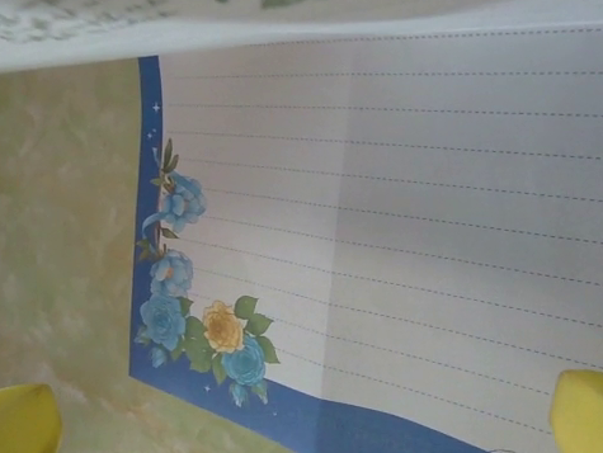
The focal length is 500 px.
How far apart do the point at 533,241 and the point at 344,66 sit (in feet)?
0.225

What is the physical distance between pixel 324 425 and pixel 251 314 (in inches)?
1.60

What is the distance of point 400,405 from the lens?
13.8cm

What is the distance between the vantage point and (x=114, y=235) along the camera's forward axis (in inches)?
7.62

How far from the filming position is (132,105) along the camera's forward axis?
18.4cm

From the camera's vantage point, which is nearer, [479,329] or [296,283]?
[479,329]

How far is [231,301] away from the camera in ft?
0.545

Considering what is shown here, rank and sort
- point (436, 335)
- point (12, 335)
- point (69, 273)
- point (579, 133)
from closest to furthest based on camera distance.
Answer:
1. point (579, 133)
2. point (436, 335)
3. point (69, 273)
4. point (12, 335)

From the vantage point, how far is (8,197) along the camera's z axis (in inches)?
9.07

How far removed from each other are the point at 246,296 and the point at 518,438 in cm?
8.6

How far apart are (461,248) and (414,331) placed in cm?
2.6

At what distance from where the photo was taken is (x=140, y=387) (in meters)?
0.192

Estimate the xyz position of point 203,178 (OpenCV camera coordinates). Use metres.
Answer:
(-0.033, -0.017, 0.169)

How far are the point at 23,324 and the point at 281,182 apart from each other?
159 mm

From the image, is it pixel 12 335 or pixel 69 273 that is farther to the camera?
pixel 12 335

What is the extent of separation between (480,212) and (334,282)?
4.6 centimetres

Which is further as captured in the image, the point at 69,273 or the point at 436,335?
the point at 69,273

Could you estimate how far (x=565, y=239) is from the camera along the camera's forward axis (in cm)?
11.4

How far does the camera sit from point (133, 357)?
193 millimetres

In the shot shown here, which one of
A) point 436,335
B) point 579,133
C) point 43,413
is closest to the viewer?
point 43,413

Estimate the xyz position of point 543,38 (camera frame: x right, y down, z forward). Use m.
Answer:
(0.056, -0.044, 0.113)

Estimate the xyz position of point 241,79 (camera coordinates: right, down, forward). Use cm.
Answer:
(-1.9, -4.7, 15.7)

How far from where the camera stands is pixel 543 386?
0.391ft
